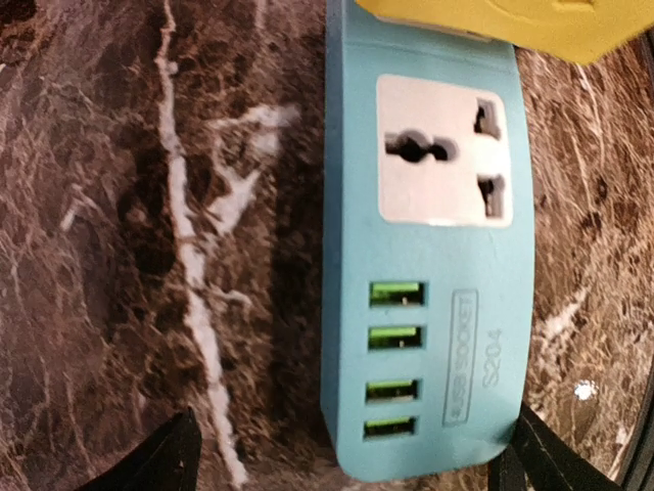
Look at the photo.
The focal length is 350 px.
Input: With a gradient filter shading the lower part of the frame, which of the blue power strip located at [428, 308] or the yellow cube adapter located at [511, 20] receives heavier shading?
Output: the blue power strip
Input: Would the blue power strip located at [428, 308] take up more of the picture if it were relocated to the yellow cube adapter located at [511, 20]'s position?
Output: yes
Input: If the yellow cube adapter located at [511, 20] must end up exactly halfway across the photo, which way does it travel, right or left?
Output: left
Input: Comparing closeness to the camera, which of these claims is accurate: the yellow cube adapter located at [511, 20] is nearer or the blue power strip located at [428, 308] is nearer?
Output: the yellow cube adapter is nearer
